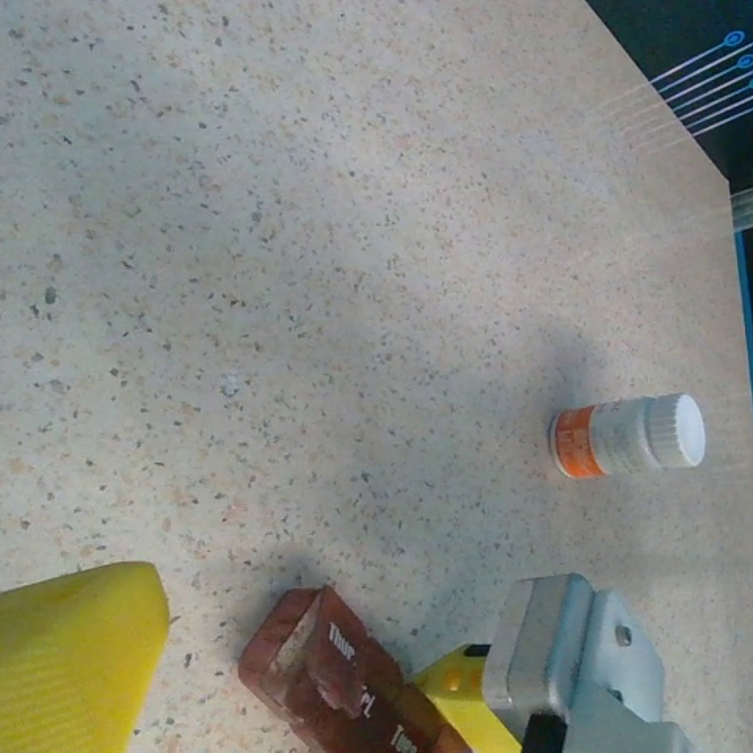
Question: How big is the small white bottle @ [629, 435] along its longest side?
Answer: 90 mm.

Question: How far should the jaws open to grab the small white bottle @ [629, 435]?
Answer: 41 mm.

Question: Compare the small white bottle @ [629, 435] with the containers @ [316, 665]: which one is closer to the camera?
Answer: The containers.

